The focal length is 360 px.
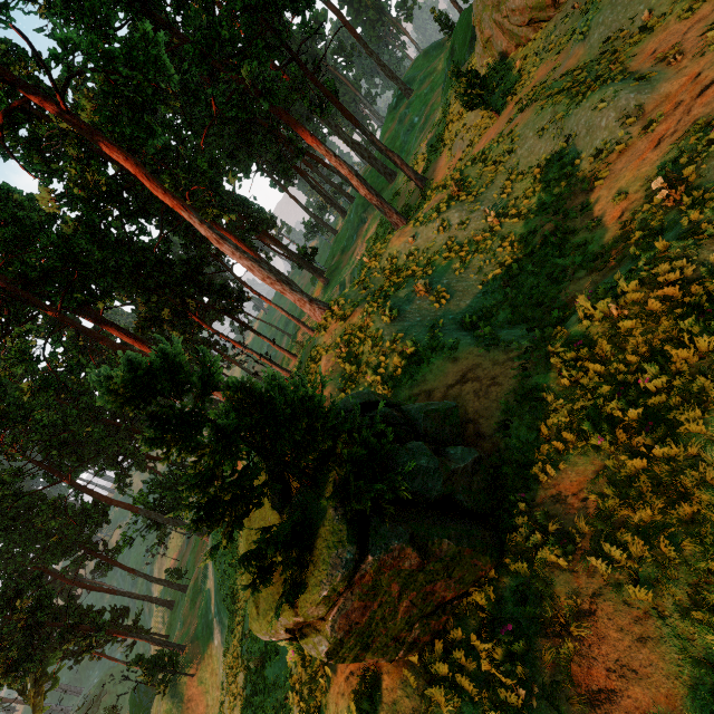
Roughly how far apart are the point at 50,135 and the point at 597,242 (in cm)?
2819

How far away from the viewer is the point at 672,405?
5.55 metres

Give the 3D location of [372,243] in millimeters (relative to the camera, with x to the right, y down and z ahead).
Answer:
(1463, -11002, 34688)

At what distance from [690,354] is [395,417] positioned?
493cm

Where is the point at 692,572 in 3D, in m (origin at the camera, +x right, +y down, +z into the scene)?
(4.09, 2.64, 4.36)

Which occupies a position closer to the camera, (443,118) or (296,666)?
(296,666)

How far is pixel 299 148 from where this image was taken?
38.3 m

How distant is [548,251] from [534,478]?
833 centimetres

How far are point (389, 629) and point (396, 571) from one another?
1042 mm

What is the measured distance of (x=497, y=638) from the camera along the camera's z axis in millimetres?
5078

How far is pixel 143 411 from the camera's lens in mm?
4594

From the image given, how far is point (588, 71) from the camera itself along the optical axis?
44.9 feet

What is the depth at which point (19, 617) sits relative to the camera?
30016 millimetres

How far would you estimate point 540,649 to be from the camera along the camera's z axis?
4961 mm

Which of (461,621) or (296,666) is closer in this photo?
(461,621)

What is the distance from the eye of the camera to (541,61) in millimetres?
17734

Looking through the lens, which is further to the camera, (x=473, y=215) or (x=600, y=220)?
(x=473, y=215)

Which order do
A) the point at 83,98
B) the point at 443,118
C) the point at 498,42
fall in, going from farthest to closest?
1. the point at 443,118
2. the point at 498,42
3. the point at 83,98

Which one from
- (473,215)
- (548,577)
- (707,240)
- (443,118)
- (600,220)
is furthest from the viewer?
(443,118)

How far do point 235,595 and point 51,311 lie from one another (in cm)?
2430

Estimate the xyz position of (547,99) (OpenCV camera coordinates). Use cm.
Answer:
(753, -1018, 1413)

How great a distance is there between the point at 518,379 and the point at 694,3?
13656 mm

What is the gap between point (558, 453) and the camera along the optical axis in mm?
6559
